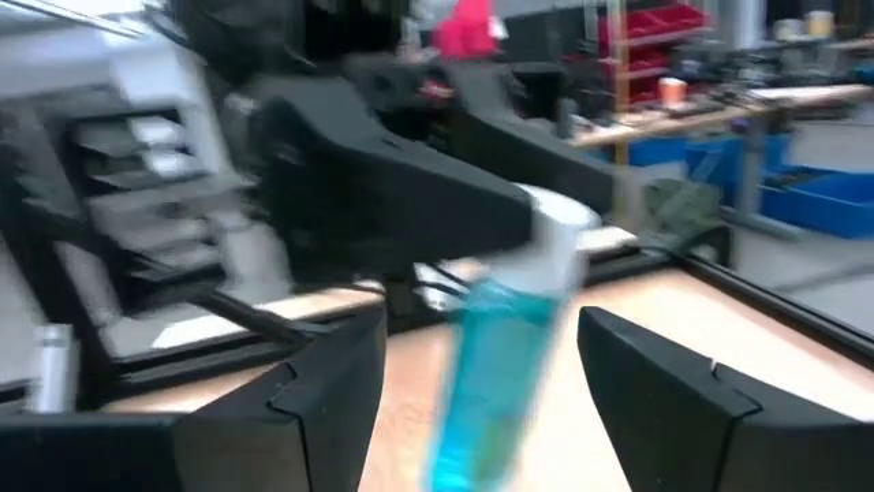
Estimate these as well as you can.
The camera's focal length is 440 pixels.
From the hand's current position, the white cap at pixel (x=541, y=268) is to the right.
